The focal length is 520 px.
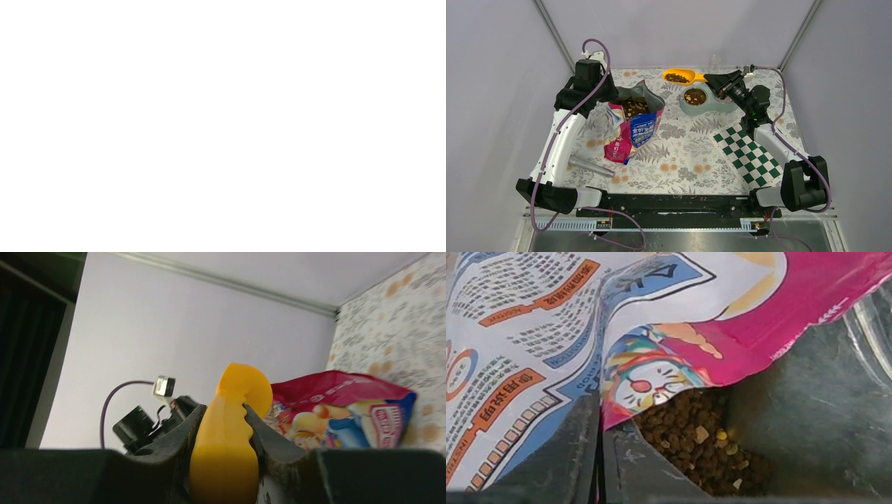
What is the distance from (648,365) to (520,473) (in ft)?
0.21

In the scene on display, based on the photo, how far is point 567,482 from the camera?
84mm

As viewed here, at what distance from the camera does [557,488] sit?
0.263 ft

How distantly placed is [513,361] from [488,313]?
38 mm

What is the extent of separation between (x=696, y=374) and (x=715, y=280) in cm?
4.5

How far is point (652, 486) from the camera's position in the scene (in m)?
0.08

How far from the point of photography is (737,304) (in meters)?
0.17

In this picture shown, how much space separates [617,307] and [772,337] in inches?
1.91

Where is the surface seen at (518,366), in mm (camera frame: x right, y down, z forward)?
(-54, -4, 178)

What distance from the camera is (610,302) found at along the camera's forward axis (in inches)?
6.65

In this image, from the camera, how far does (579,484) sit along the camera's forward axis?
3.28 inches

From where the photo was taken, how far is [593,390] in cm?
14.7

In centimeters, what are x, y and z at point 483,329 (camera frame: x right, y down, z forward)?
(-7.5, -1.9, 20.1)

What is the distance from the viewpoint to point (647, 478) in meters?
0.09

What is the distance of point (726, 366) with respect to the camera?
0.15 metres

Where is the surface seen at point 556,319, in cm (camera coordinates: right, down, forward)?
(-4.2, -2.2, 18.6)
